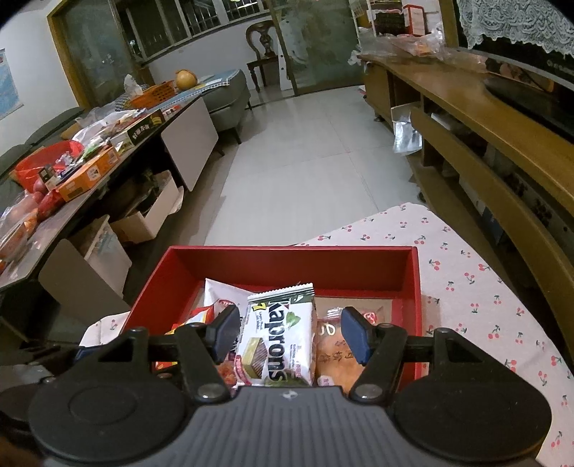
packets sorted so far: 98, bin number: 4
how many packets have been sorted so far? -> 98 packets have been sorted so far.
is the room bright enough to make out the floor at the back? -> Yes, the room is well lit and the floor shows clearly.
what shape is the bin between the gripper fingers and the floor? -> It's a rectangular box with straight sides.
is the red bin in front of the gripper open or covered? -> open at the top
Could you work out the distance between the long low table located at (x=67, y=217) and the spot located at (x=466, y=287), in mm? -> Close to 688 millimeters.
